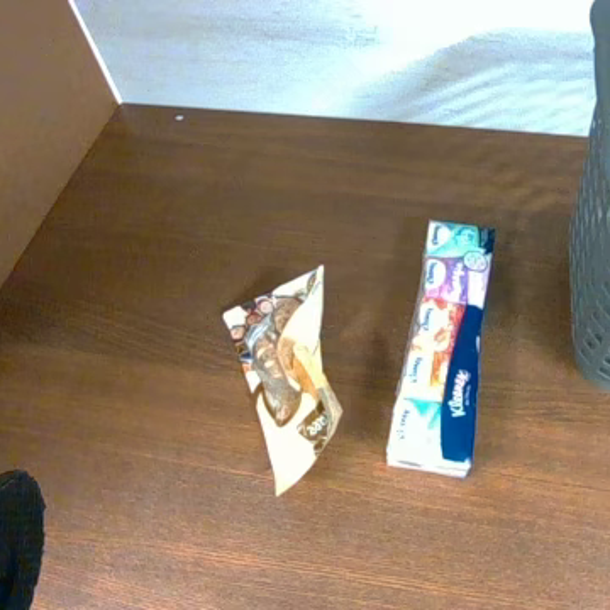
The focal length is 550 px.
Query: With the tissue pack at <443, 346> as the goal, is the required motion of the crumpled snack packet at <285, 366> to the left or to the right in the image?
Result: right
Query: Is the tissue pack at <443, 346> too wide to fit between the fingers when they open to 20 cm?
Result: no
